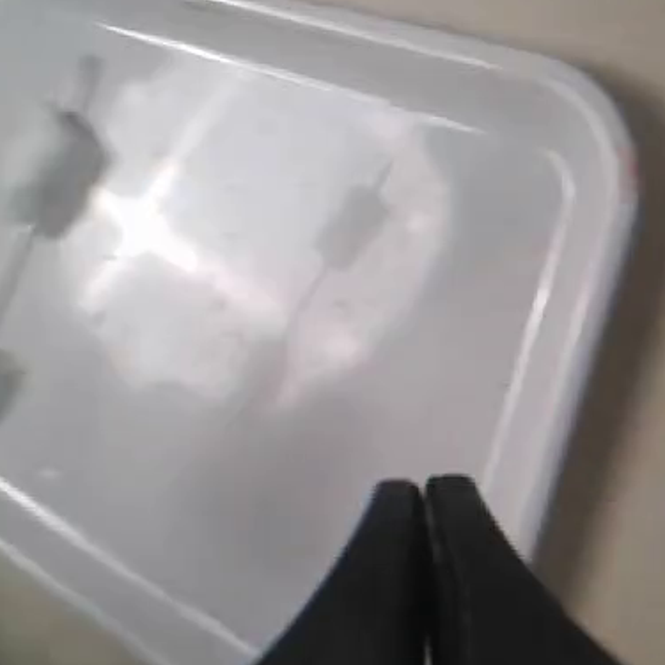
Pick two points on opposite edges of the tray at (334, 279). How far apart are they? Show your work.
True span ≈ 19.7 cm
Edges: (150, 659), (301, 4)
Span in the image = √((301 − 150)² + (659 − 4)²) = 672 px
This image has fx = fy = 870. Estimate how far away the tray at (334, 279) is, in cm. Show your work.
Depth = focal length × true span ÷ span in the image = 870 × 19.7 ÷ 672 = 25.5 cm
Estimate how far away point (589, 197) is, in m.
0.20
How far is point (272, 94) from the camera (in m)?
0.24
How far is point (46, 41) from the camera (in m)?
0.29
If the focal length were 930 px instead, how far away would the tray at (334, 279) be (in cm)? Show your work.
Depth = focal length × true span ÷ span in the image = 930 × 19.7 ÷ 672 = 27.3 cm
